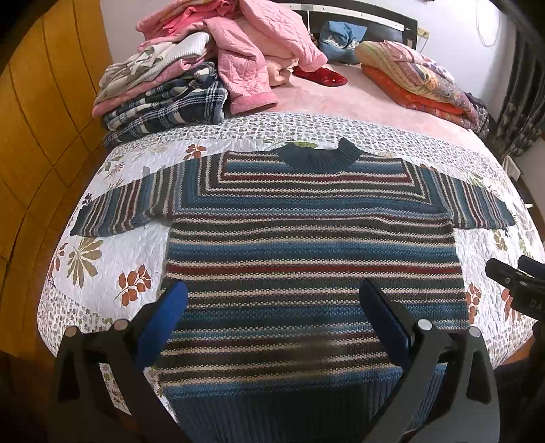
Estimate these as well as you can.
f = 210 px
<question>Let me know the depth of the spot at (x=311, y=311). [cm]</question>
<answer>Approximately 24.8 centimetres</answer>
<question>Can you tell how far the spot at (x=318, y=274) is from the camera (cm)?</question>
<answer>Approximately 27.9 centimetres</answer>
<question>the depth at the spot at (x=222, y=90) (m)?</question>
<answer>Approximately 0.502 metres</answer>
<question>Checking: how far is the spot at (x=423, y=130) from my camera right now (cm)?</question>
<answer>Approximately 54.0 centimetres</answer>
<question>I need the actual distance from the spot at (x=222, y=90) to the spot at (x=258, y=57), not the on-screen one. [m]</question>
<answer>Approximately 0.166 metres</answer>
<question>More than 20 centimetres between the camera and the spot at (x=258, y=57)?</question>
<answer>Yes</answer>
